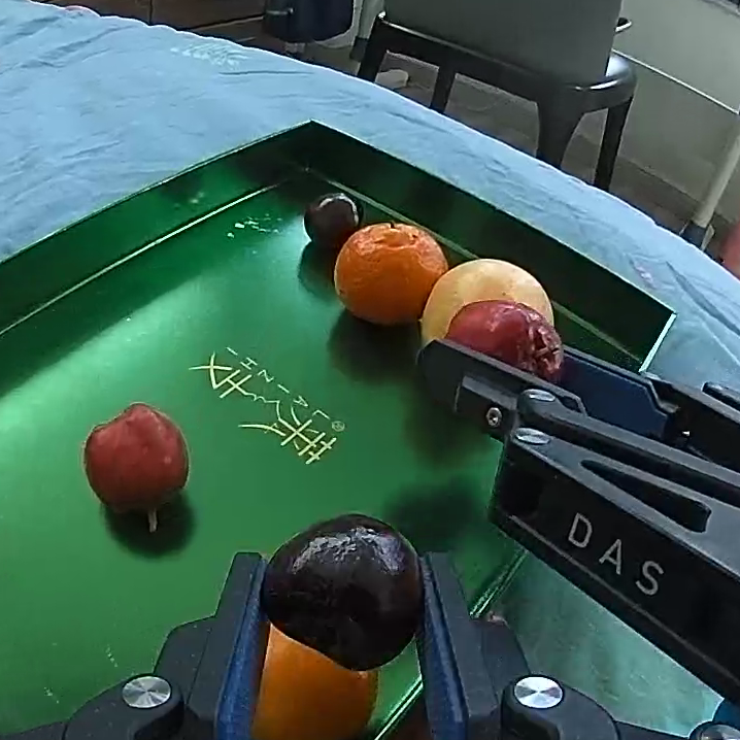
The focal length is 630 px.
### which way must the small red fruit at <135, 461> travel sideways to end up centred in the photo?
Right

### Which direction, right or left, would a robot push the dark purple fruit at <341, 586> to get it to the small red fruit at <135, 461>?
Left

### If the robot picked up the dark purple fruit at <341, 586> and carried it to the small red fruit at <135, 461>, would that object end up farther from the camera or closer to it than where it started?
Farther

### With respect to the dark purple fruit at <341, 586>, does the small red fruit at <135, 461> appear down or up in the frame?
Up

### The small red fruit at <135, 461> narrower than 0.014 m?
No

